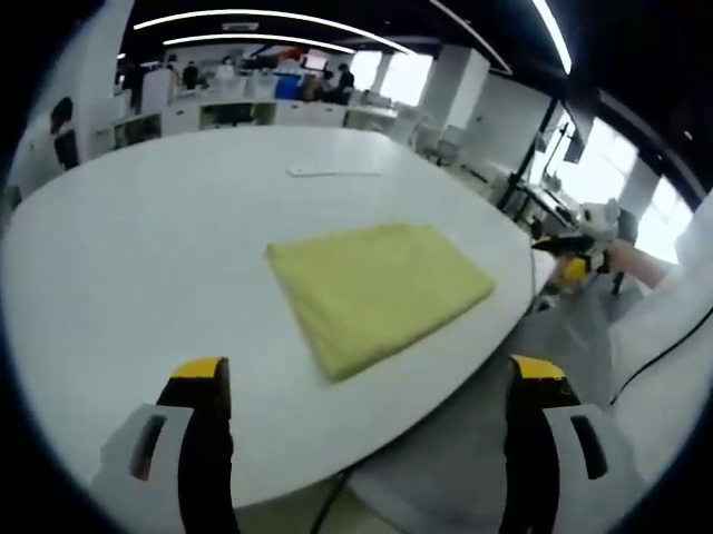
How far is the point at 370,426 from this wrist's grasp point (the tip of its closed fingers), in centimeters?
14.2

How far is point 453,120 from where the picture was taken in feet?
12.18

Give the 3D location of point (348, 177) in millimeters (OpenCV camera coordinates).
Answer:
(-51, -236, 638)

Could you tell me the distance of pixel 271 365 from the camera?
0.729 feet

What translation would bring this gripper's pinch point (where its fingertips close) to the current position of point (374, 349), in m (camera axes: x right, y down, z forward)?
(0.013, 0.056, 0.146)

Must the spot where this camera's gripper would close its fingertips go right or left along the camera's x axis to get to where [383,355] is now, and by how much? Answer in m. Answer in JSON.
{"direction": "right", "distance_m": 0.024}

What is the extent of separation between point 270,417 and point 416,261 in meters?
0.34

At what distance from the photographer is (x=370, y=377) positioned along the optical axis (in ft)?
0.80

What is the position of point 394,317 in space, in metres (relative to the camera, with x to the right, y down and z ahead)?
(0.039, 0.077, 0.315)

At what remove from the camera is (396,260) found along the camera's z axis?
0.41 metres

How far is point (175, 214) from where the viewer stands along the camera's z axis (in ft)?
1.12

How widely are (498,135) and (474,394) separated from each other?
215.18 inches

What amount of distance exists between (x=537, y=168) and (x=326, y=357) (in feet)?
3.79

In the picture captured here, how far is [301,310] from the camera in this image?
0.919 feet

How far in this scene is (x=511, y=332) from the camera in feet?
1.17

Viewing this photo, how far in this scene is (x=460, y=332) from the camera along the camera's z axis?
1.073ft

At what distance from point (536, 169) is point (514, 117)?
443.7 cm

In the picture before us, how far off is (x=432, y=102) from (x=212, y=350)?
4.98 meters

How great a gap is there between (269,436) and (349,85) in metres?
5.29

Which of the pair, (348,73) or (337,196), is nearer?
(337,196)

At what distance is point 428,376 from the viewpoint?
0.855ft

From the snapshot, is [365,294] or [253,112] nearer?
[365,294]

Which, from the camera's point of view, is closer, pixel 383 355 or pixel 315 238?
pixel 383 355

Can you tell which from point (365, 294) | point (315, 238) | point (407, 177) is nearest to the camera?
point (365, 294)

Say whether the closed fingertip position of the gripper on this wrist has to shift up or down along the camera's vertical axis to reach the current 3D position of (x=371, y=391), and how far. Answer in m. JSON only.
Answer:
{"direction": "down", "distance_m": 0.092}

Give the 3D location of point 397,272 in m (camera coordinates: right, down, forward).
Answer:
(0.051, 0.018, 0.387)

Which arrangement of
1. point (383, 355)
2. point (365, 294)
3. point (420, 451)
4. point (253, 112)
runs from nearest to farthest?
1. point (420, 451)
2. point (383, 355)
3. point (365, 294)
4. point (253, 112)
